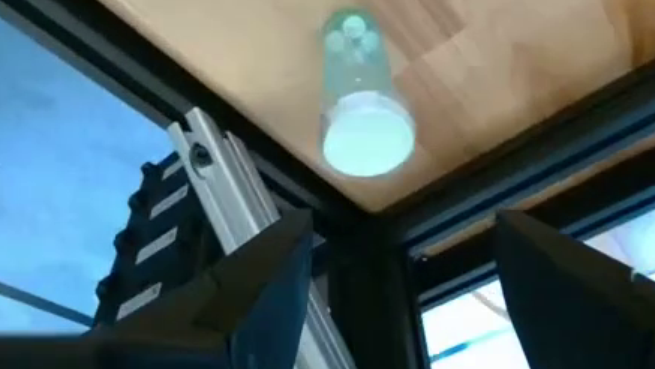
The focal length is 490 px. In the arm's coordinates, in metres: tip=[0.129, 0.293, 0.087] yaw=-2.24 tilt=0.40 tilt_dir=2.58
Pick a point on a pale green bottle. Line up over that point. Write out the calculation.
Pale green bottle: pixel (360, 99)
Where the gripper would land: (401, 136)
Gap right in the picture ≈ -0.011 m
Gap up in the picture ≈ 0.009 m
Picture right, in the arm's axes = (cos(yaw), sin(yaw)) = (cos(-2.24), sin(-2.24)) = (-0.620, -0.784)
Picture up, in the arm's axes = (-sin(yaw), cos(yaw)) = (0.784, -0.620)
Move = gap right · picture right + gap up · picture up = -0.011 · (-0.620, -0.784) + 0.009 · (0.784, -0.620) = (0.014, 0.003) m
New position = tip + move = (0.129, 0.293) + (0.014, 0.003) = (0.143, 0.296) m
Length of the move = √(0.014² + 0.003²) = 0.014 m
Lined up before moving (within 0.02 m)? 0.014 < 0.02, so yes
